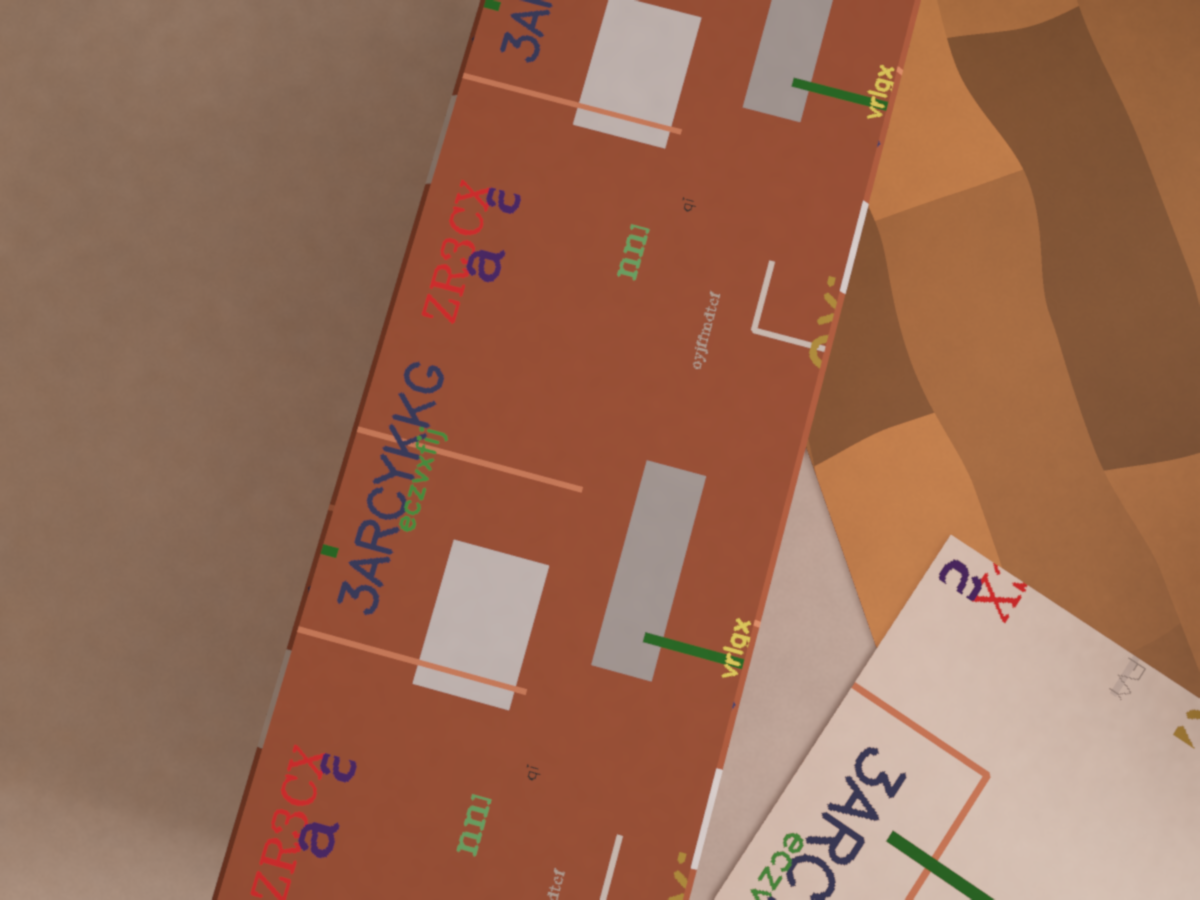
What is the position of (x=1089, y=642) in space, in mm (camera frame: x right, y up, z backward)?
(103, -40, -360)

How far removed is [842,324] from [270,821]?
20.6cm

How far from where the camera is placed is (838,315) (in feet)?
0.684

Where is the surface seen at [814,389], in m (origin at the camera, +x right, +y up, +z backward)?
(0.026, 0.007, -0.206)

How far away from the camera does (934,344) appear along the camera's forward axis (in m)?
0.370

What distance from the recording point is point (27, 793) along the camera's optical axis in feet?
1.170

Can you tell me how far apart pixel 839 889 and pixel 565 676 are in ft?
0.565

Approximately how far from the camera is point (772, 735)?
1.174ft

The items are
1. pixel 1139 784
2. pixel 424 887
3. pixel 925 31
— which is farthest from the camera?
pixel 925 31

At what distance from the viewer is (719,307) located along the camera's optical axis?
0.682 feet

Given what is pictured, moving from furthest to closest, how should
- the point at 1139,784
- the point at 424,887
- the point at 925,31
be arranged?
the point at 925,31 > the point at 1139,784 > the point at 424,887

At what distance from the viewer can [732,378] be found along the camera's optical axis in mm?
207

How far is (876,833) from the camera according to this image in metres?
0.354

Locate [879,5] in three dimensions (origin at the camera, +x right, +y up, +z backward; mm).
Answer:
(35, 55, -214)

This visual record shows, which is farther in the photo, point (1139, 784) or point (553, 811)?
point (1139, 784)

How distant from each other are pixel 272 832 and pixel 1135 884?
0.218 meters

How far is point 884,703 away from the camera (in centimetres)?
35.8

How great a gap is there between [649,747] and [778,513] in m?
0.031

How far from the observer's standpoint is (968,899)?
1.154 ft

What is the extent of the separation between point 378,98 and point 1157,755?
0.218 meters

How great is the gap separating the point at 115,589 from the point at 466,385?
0.599ft

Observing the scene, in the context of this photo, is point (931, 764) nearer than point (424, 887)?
No
